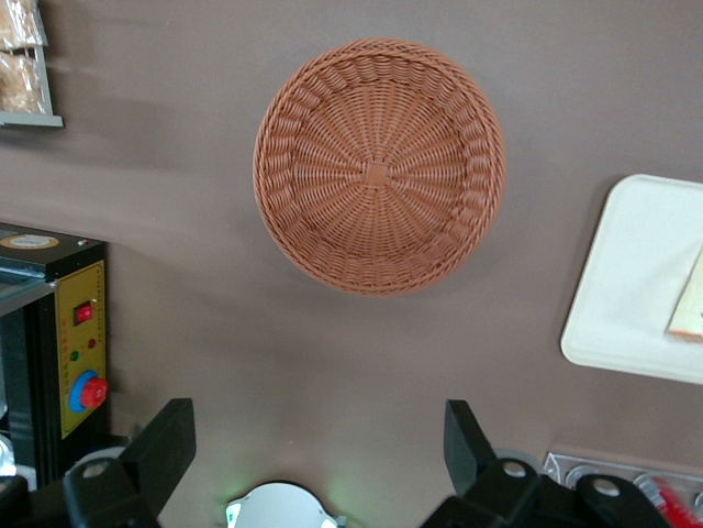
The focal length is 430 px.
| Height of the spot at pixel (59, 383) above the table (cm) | 10.7 |
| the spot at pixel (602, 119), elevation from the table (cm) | 0.0 |
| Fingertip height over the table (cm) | 42.1 |
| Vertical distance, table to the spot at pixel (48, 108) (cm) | 1.9 |
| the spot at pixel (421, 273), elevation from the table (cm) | 4.3 |
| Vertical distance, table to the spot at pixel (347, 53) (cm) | 5.0 |
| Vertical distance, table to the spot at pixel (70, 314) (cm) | 8.5 |
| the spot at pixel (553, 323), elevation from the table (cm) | 0.0 |
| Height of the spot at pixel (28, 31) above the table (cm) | 2.9 |
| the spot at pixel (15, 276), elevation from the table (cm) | 12.3 |
